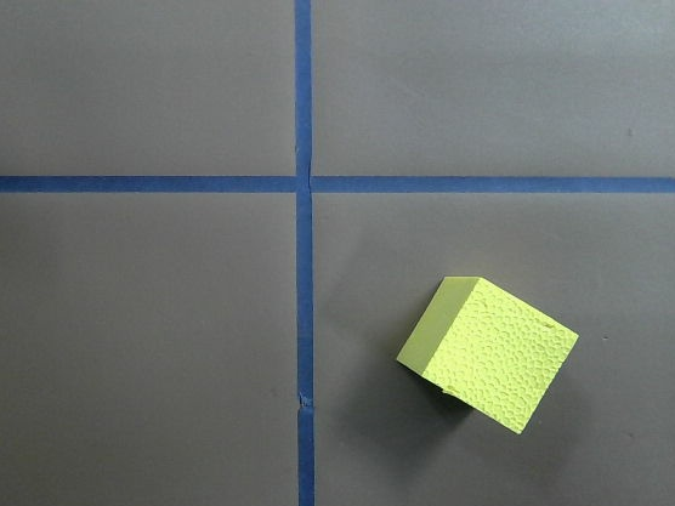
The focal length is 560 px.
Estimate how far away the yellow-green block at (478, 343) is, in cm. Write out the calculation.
True size ≈ 7.6 cm
Opposite edges: (425, 311), (547, 384)
Apparent size = √((547 − 425)² + (384 − 311)²) = 142 px
Distance = focal length × true size / apparent size = 560 × 7.6 / 142 = 30.0 cm
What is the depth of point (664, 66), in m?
0.353
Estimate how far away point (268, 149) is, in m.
0.342
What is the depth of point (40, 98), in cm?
33.4
